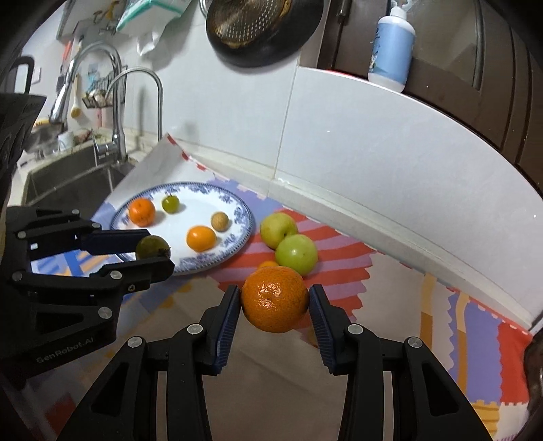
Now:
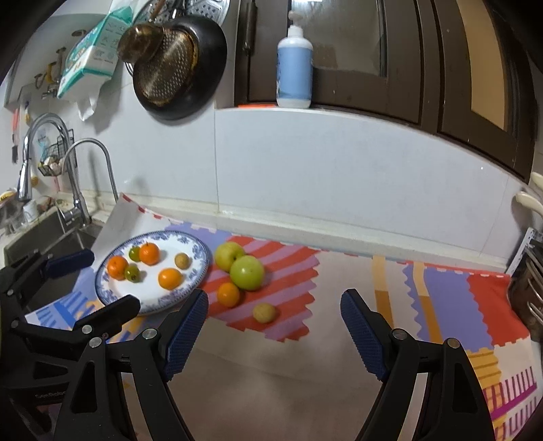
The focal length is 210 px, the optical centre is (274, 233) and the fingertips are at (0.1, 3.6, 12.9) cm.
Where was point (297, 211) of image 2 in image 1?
[362, 201]
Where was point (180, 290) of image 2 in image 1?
[210, 255]
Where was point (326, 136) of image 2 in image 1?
[416, 128]
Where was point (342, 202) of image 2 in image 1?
[413, 205]
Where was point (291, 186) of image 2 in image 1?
[365, 171]
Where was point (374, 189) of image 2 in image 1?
[449, 201]
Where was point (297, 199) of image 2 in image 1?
[366, 188]
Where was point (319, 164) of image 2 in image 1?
[401, 155]
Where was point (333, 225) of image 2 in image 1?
[396, 227]
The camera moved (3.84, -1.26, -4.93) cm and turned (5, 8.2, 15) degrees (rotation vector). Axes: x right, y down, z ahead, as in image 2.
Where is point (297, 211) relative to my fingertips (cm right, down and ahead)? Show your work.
Same point in image 1: (362, 201)
Lens distortion: too large to triangulate
Depth ≈ 37.4 cm
Right of the camera = (x - centre x) * depth / focal length = (297 - 274) * 37.4 / 210 = 4.1 cm
Down from the camera = (y - centre y) * depth / focal length = (211 - 233) * 37.4 / 210 = -3.9 cm
Offset = (right, down, depth) - fingertips = (4.1, -3.9, 37.4) - (0.1, 3.6, 12.9) = (4.0, -7.5, 24.5) cm
Would the fingertips close on that exact spot? no
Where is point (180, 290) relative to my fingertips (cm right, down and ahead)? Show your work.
Same point in image 1: (210, 255)
Lens distortion: too large to triangulate
Depth ≈ 27.4 cm
Right of the camera ≈ -13.6 cm
Down from the camera ≈ 8.2 cm
Offset = (right, down, depth) - fingertips = (-13.6, 8.2, 27.4) - (0.1, 3.6, 12.9) = (-13.7, 4.6, 14.5) cm
Would the fingertips close on that exact spot? no
